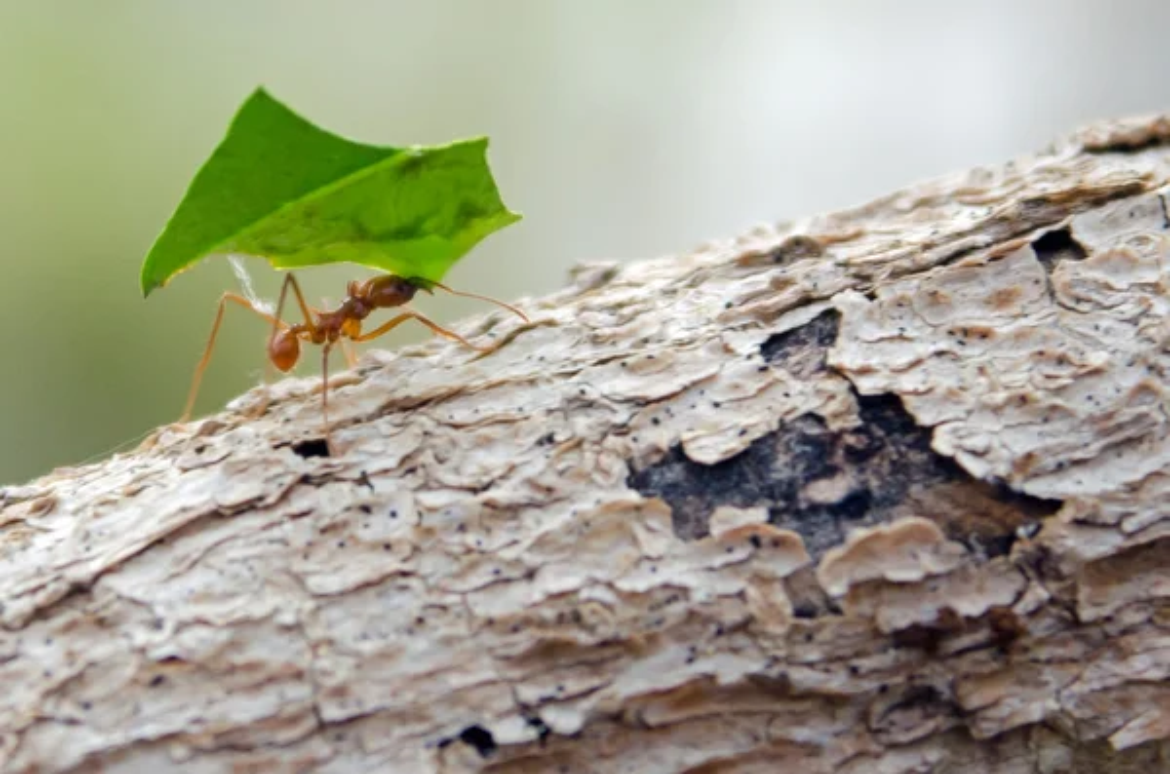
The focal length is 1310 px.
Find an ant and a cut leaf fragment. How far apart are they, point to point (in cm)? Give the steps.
Ant: at (336, 324), depth ~ 6.9 cm
Cut leaf fragment: at (330, 199), depth ~ 5.3 cm
Gap across the image ~ 0.5 cm
Depth gap = 6.9 - 5.3 = 1.6 cm
Distance = sqrt(gap across the image**2 + depth gap**2) = sqrt(0.5**2 + 1.6**2) = 1.7 cm
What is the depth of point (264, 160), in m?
0.050
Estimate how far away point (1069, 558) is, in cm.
4.8
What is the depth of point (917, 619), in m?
0.048
